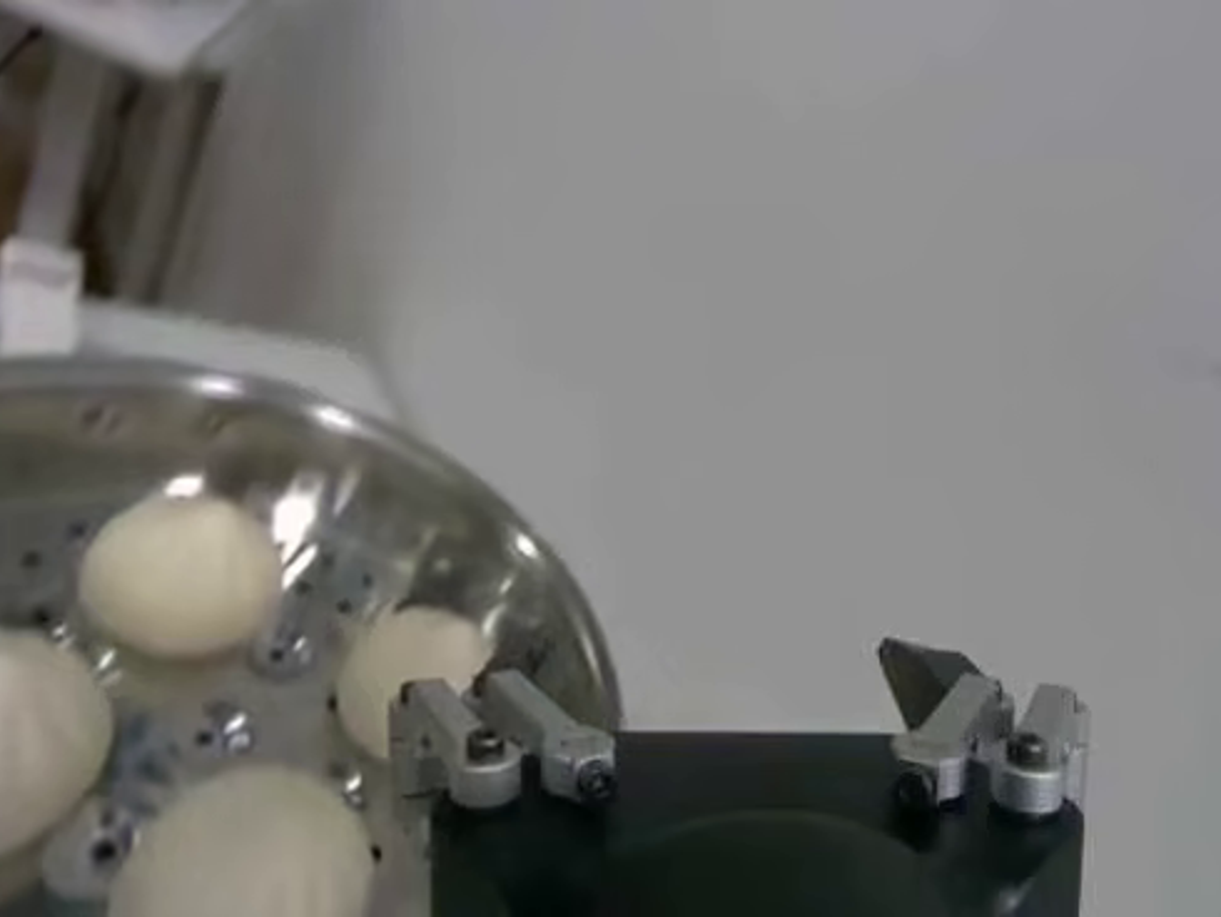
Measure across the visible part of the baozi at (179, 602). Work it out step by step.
Real size ≈ 6.7 cm
Edges: (179, 499), (179, 659)
Size in the image = 659 − 499 = 160 px
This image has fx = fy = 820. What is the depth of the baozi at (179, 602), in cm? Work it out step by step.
Depth = focal length × real size ÷ size in the image = 820 × 6.7 ÷ 160 = 34.3 cm
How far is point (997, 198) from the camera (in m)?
0.409
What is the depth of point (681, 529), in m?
0.569
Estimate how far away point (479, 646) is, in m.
0.372
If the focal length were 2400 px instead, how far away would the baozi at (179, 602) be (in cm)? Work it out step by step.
Depth = focal length × real size ÷ size in the image = 2400 × 6.7 ÷ 160 = 100.5 cm
